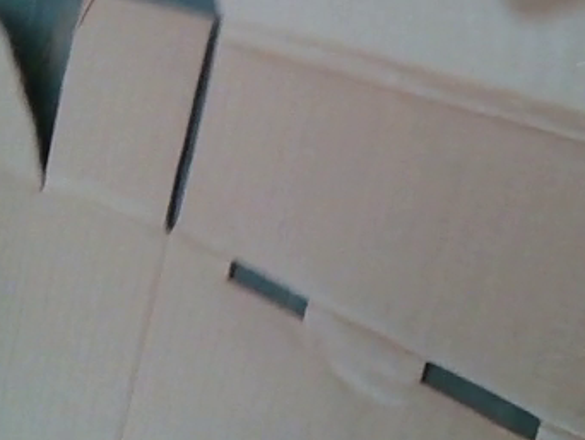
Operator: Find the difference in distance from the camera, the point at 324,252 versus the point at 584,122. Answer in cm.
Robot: 3 centimetres
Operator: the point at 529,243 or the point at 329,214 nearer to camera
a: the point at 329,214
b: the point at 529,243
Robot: b
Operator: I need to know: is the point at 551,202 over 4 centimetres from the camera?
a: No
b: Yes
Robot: b
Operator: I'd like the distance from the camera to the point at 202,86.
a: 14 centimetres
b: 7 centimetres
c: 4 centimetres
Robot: a
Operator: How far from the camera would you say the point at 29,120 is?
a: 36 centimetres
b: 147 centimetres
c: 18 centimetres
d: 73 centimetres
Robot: c
